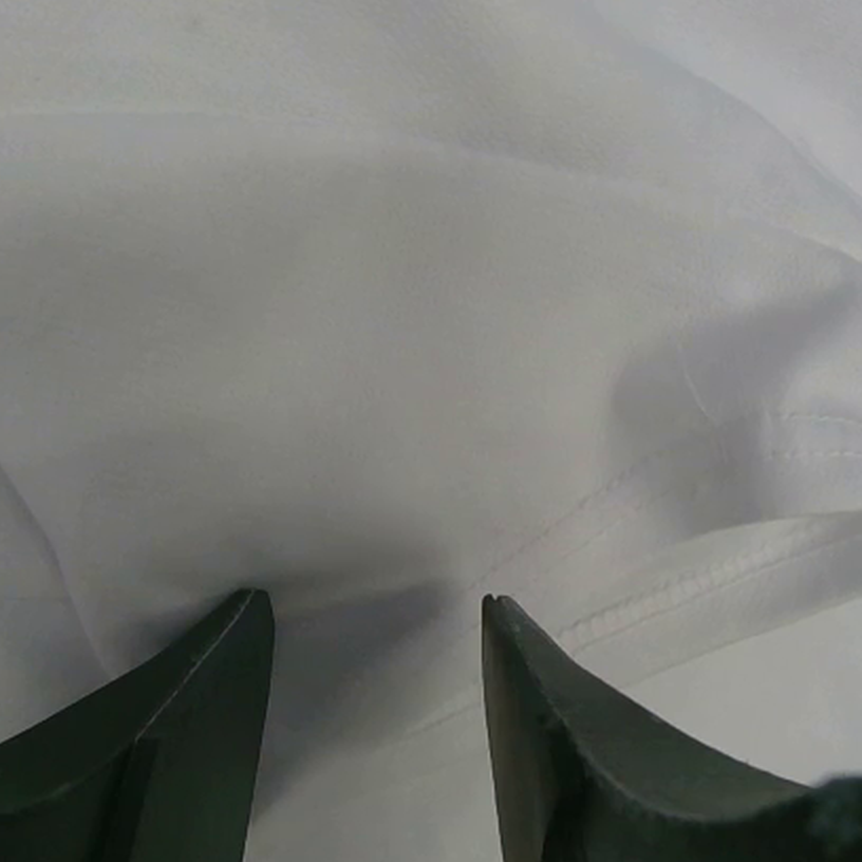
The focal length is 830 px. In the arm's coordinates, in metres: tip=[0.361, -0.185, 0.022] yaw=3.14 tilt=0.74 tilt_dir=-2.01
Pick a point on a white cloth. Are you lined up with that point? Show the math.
White cloth: at (379, 292)
Where the gripper would land if lowered vertically: (359, 594)
Gap right in the picture ~ 0.001 m
Gap up in the picture ~ 0.056 m
Picture right, in the arm's axes = (cos(yaw), sin(yaw)) = (cos(3.14), sin(3.14)) = (-1.000, 0.002)
Picture up, in the arm's axes = (-sin(yaw), cos(yaw)) = (-0.002, -1.000)
Move = gap right * picture right + gap up * picture up = 0.001 * (-1.000, 0.002) + 0.056 * (-0.002, -1.000) = (-0.001, -0.056) m
Goal = tip + move = (0.361, -0.185) + (-0.001, -0.056) = (0.360, -0.241) m
Distance to move = sqrt((-0.001)**2 + (-0.056)**2) = 0.056 m
Lined up (within 0.02 m)? 0.056 >= 0.02, so no
